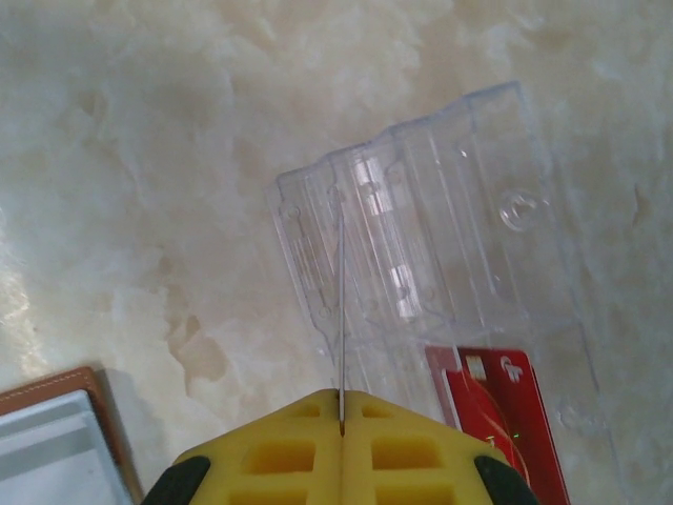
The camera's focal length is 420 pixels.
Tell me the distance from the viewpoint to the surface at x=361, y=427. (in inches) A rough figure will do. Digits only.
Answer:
3
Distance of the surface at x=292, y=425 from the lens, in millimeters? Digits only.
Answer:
73
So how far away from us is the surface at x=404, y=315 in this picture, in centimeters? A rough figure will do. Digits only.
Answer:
26
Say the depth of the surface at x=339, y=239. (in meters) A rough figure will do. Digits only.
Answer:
0.24
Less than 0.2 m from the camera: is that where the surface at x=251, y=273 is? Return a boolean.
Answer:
false
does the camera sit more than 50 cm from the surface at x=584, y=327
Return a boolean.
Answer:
false
